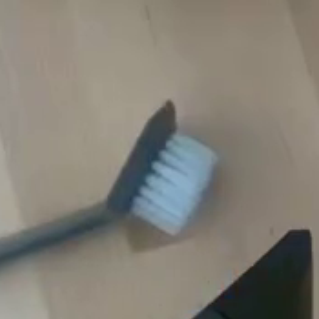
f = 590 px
**Question:** What's the distance between the point at column 179, row 2 and the grey brush at column 157, row 190 in m?
**Answer:** 0.085 m

**Question:** What's the range from the camera to the grey brush at column 157, row 190 in m?
**Answer:** 0.220 m

**Question:** How far does the camera sit from the point at column 101, row 243 in m?
**Answer:** 0.265 m

**Question:** I'm wondering how far the point at column 68, row 235 is from the point at column 281, row 159. I need it in m.
**Answer:** 0.098 m

